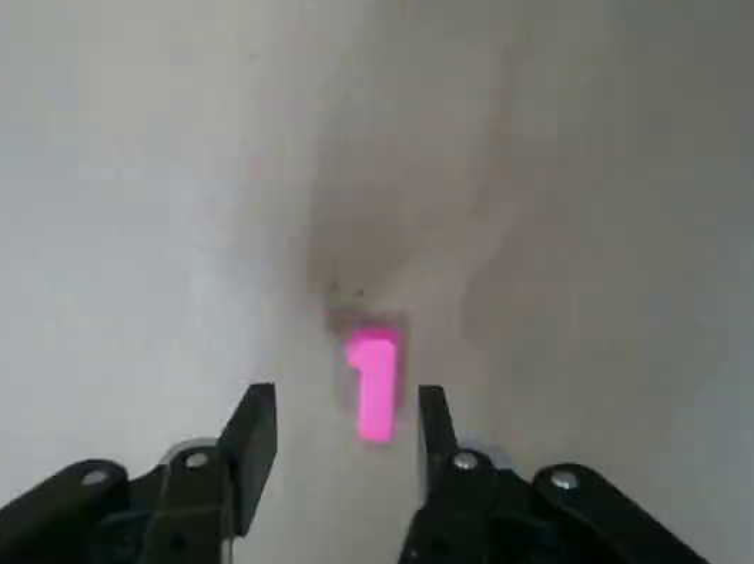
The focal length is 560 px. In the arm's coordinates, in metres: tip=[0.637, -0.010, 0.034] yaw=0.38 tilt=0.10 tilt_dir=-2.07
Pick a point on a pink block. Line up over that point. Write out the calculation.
Pink block: at (372, 349)
Going straight down, the gripper lands at: (357, 378)
Error right in the image ~ 0.005 m
Error up in the image ~ 0.010 m
Image right, in the arm's axes = (cos(yaw), sin(yaw)) = (cos(0.38), sin(0.38)) = (0.929, 0.371)
Image up, in the arm's axes = (-sin(yaw), cos(yaw)) = (-0.371, 0.929)
Move = error right * image right + error up * image up = 0.005 * (0.929, 0.371) + 0.010 * (-0.371, 0.929) = (0.001, 0.011) m
Target = tip + move = (0.637, -0.010) + (0.001, 0.011) = (0.638, 0.001) m
Distance to move = sqrt(0.001**2 + 0.011**2) = 0.011 m
Lined up to begin with (within 0.02 m)? 0.011 < 0.02, so yes
